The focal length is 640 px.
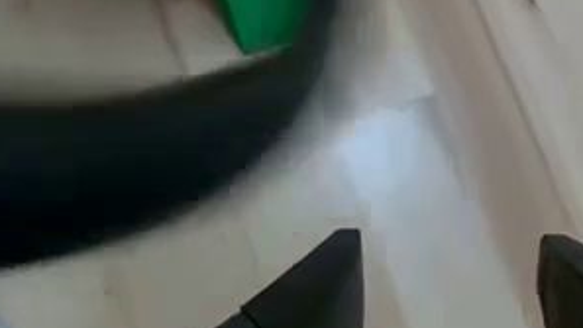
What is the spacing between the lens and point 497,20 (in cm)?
26.1

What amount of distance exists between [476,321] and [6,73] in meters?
0.193

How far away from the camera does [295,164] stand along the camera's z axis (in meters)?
0.245

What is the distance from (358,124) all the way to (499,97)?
0.061 meters

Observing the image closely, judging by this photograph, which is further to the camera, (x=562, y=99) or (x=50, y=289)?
(x=562, y=99)

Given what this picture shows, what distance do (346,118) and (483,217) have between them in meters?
0.067

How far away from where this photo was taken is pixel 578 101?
25.8cm

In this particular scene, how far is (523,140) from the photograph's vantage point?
0.253 metres

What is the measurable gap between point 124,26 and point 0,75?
4.5 centimetres

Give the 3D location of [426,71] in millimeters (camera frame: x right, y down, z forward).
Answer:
(56, -38, 255)

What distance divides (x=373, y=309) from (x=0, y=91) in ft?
0.501

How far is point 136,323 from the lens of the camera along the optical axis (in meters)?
0.231

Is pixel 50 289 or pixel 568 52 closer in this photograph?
pixel 50 289

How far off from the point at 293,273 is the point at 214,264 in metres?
0.151

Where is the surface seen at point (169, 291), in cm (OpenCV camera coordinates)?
(-4.1, 4.4, 23.4)

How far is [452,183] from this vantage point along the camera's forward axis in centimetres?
24.7

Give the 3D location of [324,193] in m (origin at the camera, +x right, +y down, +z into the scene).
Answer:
(0.014, 0.011, 0.243)

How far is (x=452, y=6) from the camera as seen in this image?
10.26 inches

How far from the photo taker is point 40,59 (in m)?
0.245

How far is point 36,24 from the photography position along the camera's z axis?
24.7 cm
